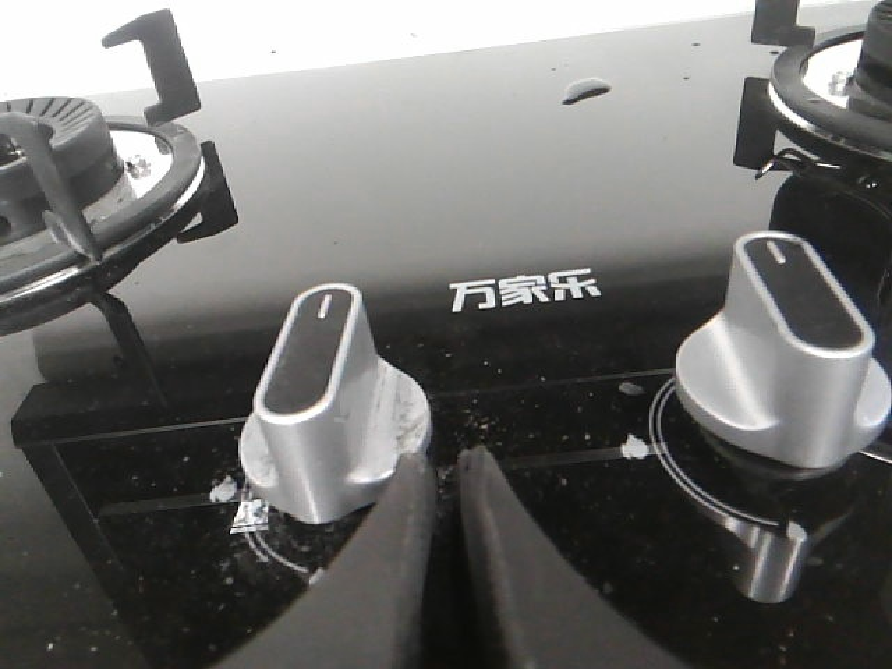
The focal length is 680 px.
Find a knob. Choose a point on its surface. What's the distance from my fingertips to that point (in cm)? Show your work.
Where the fingertips would meet: pixel (444, 501), depth ≈ 11.6 cm
Knob: pixel (782, 377), depth ≈ 12.9 cm
Ahead = object depth - fingertip depth = 12.9 - 11.6 = 1.3 cm
Right of the fingertips ≈ 6.3 cm
Down from the fingertips ≈ -2.0 cm
Total distance = √(ahead² + right² + down²) = √(1.3² + 6.3² + (-2.0)²) = 6.7 cm
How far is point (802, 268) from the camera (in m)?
0.138
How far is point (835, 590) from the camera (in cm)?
12.9
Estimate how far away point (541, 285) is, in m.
0.222
